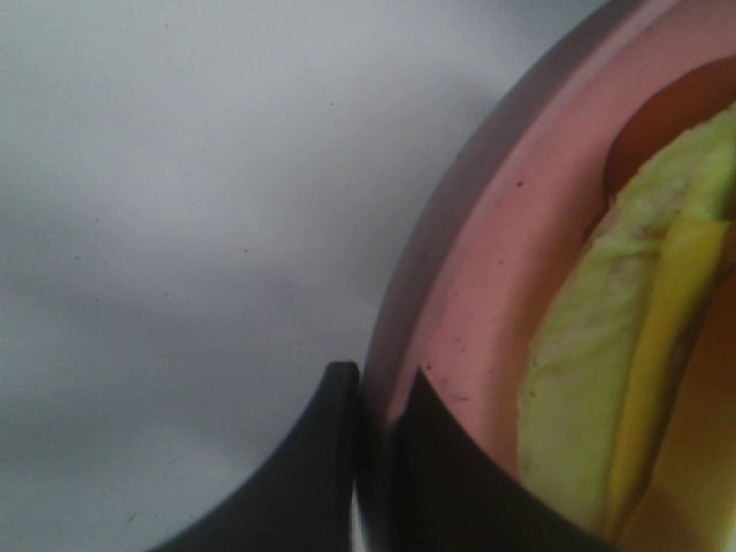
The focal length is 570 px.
Checking the spot at pixel (312, 275) against the spot at pixel (639, 161), the farther from the camera turns out to be the spot at pixel (312, 275).
The spot at pixel (145, 408) has a depth from the camera of 9.0 in.
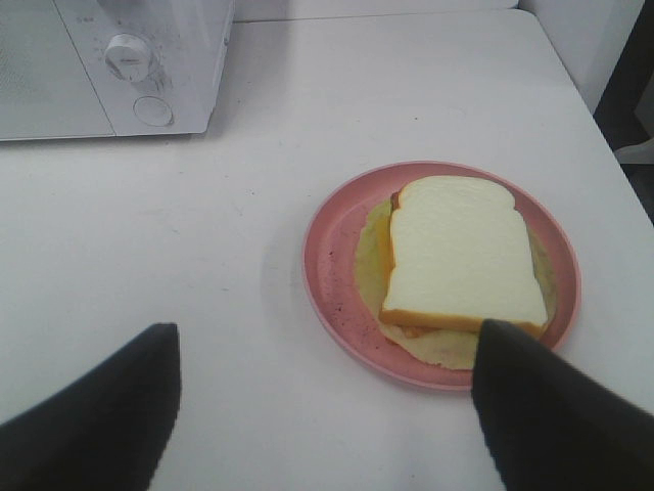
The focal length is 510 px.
Checking the spot at pixel (482, 217) against the spot at pixel (35, 176), the farther from the camera turns out to be the spot at pixel (35, 176).
The spot at pixel (97, 143) has a depth from the camera of 21.4 in.
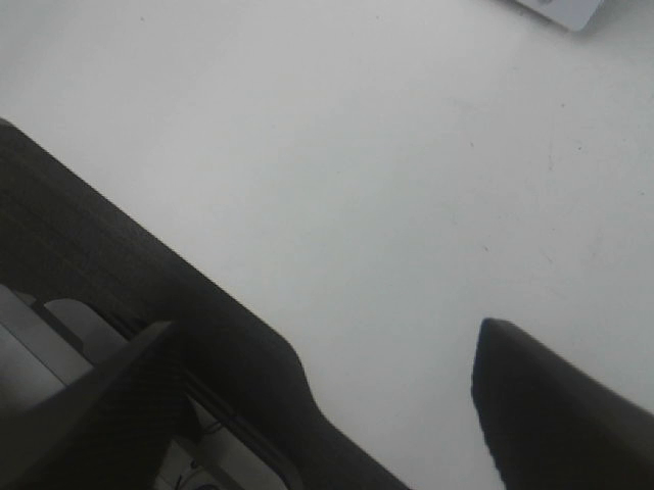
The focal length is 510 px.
Checking the spot at pixel (258, 143) against the spot at pixel (53, 365), the farther from the camera turns out to be the spot at pixel (53, 365).
The spot at pixel (10, 156) has a depth from the camera of 40.8 in.
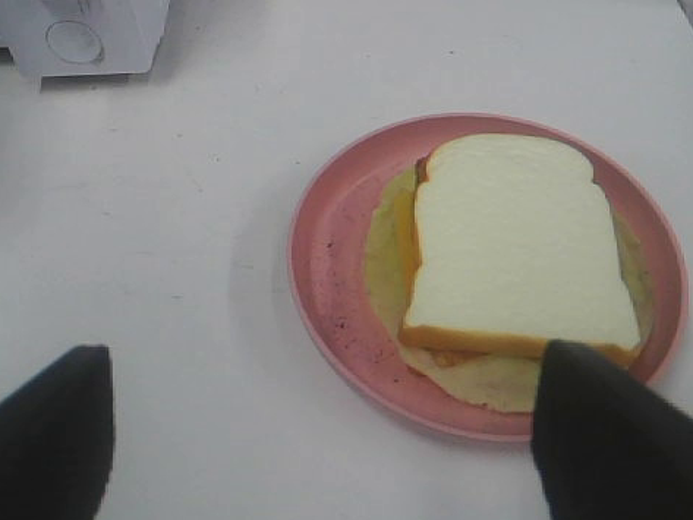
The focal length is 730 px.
Checking the spot at pixel (325, 255) against the spot at pixel (605, 9), the farther from the camera turns out to be the spot at pixel (605, 9).
The spot at pixel (223, 390) has a depth from the camera of 15.1 in.
